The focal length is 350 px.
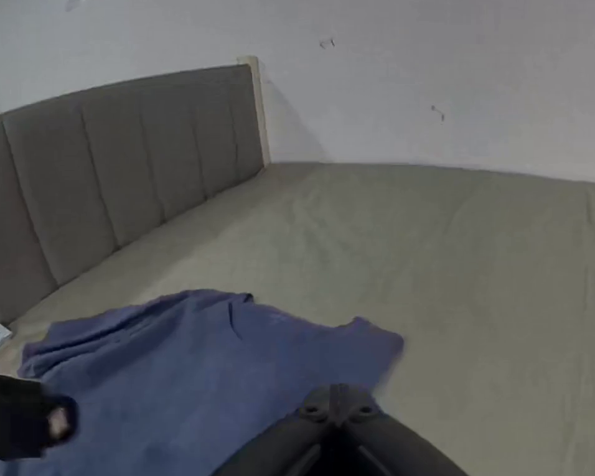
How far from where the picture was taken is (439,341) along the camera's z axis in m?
0.36

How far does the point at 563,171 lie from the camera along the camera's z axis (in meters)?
0.79

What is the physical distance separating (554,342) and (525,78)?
30.18 inches

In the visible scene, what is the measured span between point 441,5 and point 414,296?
0.81 meters

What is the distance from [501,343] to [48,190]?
0.76 metres

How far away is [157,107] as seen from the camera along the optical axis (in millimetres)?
771

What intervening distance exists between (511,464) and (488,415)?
0.06 metres

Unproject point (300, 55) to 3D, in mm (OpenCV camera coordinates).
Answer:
(-3, -575, 1025)

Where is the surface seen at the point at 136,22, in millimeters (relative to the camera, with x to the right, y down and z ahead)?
(-717, -920, 1254)

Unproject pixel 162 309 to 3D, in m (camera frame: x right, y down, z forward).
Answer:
(-0.195, 0.101, 0.480)

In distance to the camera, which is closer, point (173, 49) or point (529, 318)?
point (529, 318)

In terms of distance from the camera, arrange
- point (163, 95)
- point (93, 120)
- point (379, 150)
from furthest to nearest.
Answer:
point (379, 150) > point (163, 95) > point (93, 120)

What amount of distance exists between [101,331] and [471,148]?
982 millimetres

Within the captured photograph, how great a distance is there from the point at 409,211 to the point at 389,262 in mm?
213

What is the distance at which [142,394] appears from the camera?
350 millimetres

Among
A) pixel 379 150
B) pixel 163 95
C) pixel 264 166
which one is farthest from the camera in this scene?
pixel 264 166

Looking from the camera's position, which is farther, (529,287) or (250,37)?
(250,37)

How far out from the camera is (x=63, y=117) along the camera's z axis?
0.57m

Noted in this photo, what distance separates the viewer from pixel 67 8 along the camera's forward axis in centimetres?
141.7

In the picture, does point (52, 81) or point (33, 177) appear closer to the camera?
point (33, 177)

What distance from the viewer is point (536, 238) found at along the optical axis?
531mm

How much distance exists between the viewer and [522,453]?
22.0 cm

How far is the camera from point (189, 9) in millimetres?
1121
